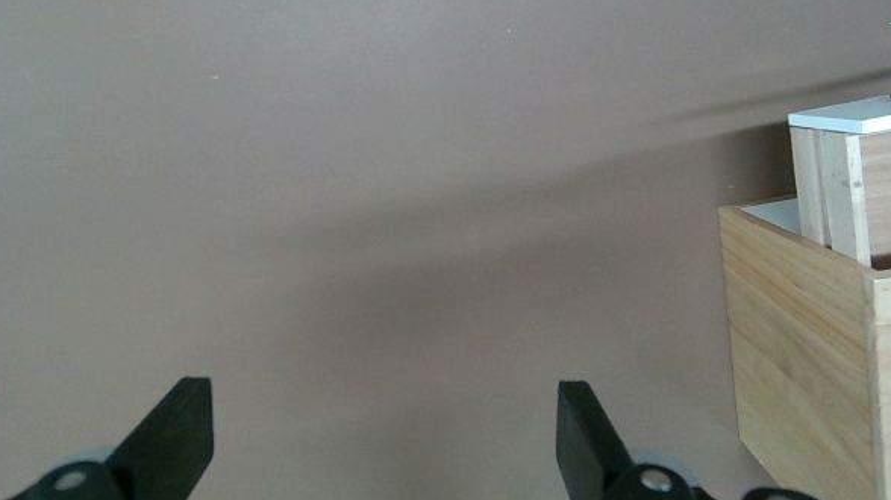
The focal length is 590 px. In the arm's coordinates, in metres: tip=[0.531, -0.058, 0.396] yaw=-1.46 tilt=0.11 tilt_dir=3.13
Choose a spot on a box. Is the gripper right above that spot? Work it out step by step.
Box: at (815, 315)
Going straight down, the gripper lands at: (419, 150)
Offset right in the image ≈ 0.314 m
Offset up in the image ≈ -0.116 m
Image right, in the arm's axes = (cos(yaw), sin(yaw)) = (cos(-1.46), sin(-1.46)) = (0.111, -0.994)
Image up, in the arm's axes = (-sin(yaw), cos(yaw)) = (0.994, 0.111)
Move = offset right × image right + offset up × image up = 0.314 × (0.111, -0.994) + (-0.116) × (0.994, 0.111) = (-0.080, -0.325) m
Target = tip + move = (0.531, -0.058) + (-0.080, -0.325) = (0.451, -0.383) m
Distance to move = √((-0.080)² + (-0.325)²) = 0.335 m
Lined up (within 0.02 m)? 0.335 ≥ 0.02, so no
